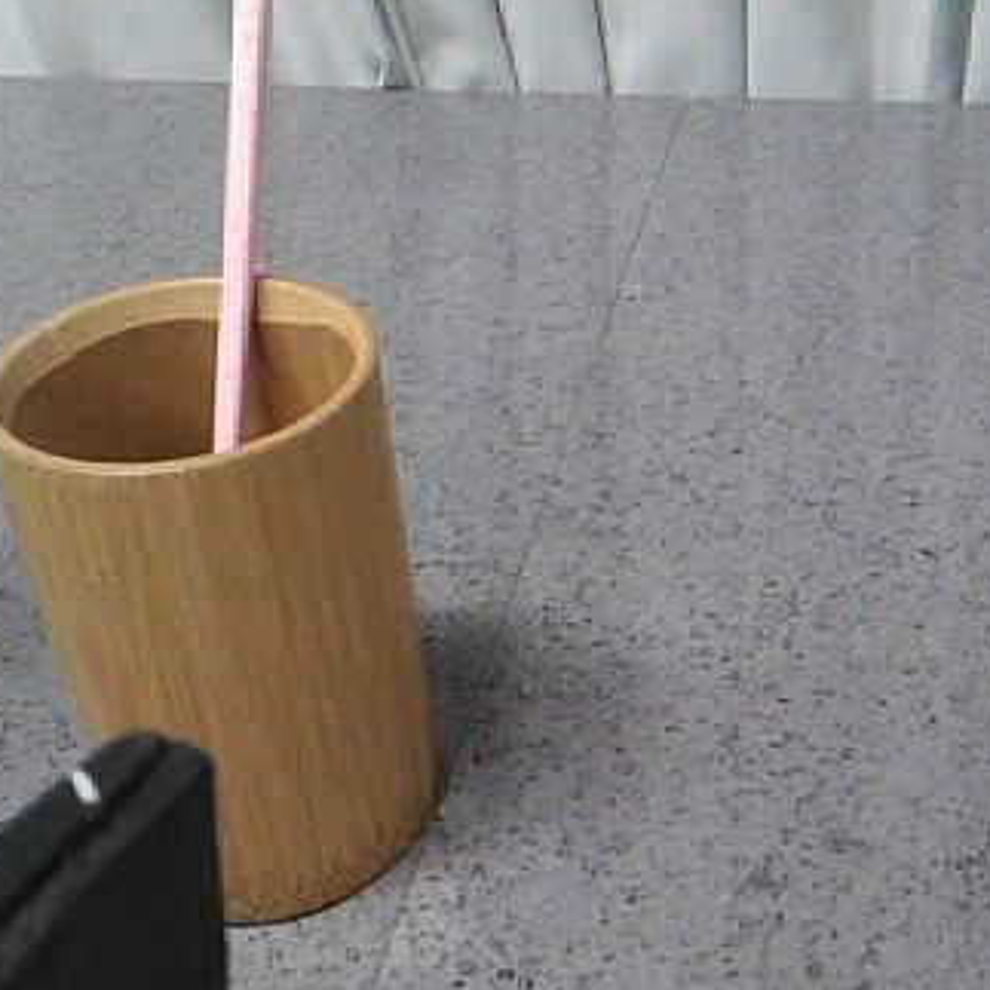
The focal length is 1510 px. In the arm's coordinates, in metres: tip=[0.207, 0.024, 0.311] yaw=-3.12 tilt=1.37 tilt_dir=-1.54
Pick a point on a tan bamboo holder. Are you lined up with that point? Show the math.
Tan bamboo holder: at (228, 599)
Going straight down, the gripper lands: below the picture
Error right in the picture ~ -0.092 m
Error up in the picture ~ 0.157 m
Picture right, in the arm's axes = (cos(yaw), sin(yaw)) = (cos(-3.12), sin(-3.12)) = (-1.000, -0.022)
Picture up, in the arm's axes = (-sin(yaw), cos(yaw)) = (0.022, -1.000)
Move = error right * picture right + error up * picture up = -0.092 * (-1.000, -0.022) + 0.157 * (0.022, -1.000) = (0.095, -0.155) m
New position = tip + move = (0.207, 0.024) + (0.095, -0.155) = (0.302, -0.131) m
Distance to move = sqrt(0.095**2 + (-0.155)**2) = 0.182 m
Lined up (within 0.02 m)? 0.182 >= 0.02, so no
